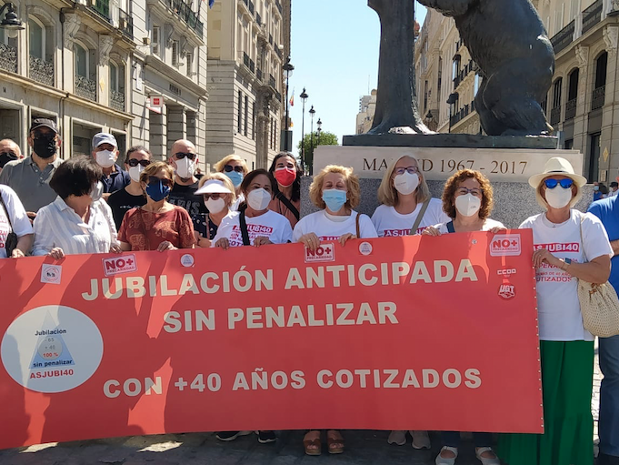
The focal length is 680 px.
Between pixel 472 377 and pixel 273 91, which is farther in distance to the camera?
pixel 273 91

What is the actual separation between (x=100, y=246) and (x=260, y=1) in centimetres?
5915

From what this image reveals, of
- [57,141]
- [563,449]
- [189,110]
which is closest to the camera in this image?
[563,449]

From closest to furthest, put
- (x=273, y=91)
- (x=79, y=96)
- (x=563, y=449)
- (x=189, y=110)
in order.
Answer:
(x=563, y=449), (x=79, y=96), (x=189, y=110), (x=273, y=91)

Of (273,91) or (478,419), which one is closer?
(478,419)

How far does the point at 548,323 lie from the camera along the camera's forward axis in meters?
3.91

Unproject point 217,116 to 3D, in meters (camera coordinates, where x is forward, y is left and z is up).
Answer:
(45.17, 6.18, 7.76)

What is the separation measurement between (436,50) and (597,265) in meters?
77.4

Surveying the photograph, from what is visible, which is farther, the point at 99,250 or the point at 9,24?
the point at 9,24

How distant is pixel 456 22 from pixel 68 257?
408 centimetres

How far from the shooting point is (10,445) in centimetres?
397

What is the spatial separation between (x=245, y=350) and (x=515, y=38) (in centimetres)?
353

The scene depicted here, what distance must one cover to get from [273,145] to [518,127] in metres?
74.6

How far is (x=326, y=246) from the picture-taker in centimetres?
411

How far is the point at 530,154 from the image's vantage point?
5649mm

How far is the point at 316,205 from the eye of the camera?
4.44m

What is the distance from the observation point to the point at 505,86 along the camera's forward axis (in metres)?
5.86

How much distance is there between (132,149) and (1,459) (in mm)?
2549

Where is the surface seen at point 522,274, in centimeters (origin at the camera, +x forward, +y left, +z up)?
(392, -120, -24)

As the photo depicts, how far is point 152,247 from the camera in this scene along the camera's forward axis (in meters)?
4.56

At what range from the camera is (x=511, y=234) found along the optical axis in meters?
3.94

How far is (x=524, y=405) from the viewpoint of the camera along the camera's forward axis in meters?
3.93

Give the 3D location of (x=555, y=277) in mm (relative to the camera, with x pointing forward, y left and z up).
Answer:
(3892, -1375, -248)
